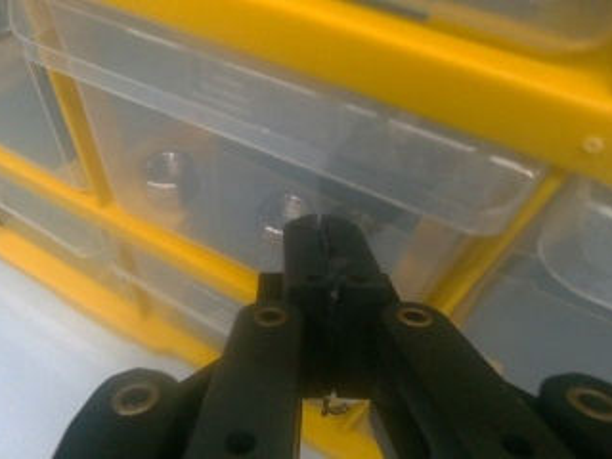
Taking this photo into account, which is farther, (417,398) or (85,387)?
(85,387)

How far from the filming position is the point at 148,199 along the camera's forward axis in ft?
0.476

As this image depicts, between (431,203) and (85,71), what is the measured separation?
9.3cm

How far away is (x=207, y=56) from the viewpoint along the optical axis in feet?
0.283

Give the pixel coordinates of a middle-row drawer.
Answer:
(255, 125)

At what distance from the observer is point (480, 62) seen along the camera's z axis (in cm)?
6.3

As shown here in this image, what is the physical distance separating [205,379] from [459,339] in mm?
43

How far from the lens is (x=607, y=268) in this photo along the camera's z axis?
6.8cm

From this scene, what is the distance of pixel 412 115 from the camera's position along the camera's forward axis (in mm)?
74

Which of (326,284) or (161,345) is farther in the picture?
(161,345)

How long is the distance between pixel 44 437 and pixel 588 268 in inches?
9.91

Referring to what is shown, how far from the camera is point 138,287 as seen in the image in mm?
191

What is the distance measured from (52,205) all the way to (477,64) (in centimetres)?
16.5

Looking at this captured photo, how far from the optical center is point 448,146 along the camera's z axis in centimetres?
7.6

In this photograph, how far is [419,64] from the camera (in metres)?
0.065

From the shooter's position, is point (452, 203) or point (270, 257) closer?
point (452, 203)

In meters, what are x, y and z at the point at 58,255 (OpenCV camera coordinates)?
(-0.148, 0.015, 0.237)

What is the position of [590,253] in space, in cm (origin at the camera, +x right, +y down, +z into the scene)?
(4.4, 0.4, 6.8)
